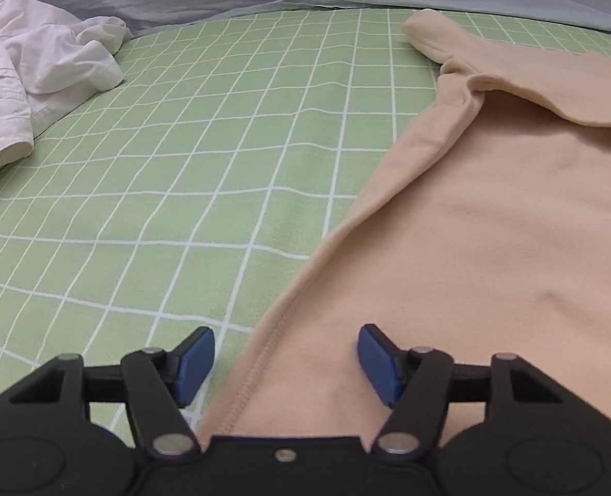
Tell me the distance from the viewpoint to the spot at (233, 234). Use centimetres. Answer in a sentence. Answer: Judging by eye, the spot at (233, 234) is 21.7 centimetres from the camera.
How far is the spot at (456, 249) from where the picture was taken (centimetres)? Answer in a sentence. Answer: The depth of the spot at (456, 249) is 18.9 centimetres.
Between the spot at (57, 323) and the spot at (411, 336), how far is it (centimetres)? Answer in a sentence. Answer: A string stretched from the spot at (411, 336) to the spot at (57, 323) would measure 19.7 centimetres.
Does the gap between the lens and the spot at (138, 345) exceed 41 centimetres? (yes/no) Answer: no
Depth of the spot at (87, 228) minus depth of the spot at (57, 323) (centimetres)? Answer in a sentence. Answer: Subtracting the depth of the spot at (57, 323) from that of the spot at (87, 228) gives 5.1 centimetres.
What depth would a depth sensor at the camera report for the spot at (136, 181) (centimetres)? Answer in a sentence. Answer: The spot at (136, 181) appears at a camera distance of 26.8 centimetres.
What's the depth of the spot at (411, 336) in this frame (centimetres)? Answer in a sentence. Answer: Measured from the camera, the spot at (411, 336) is 16.5 centimetres away.
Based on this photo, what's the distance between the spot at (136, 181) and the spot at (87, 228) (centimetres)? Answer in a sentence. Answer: A string stretched from the spot at (136, 181) to the spot at (87, 228) would measure 5.2 centimetres.
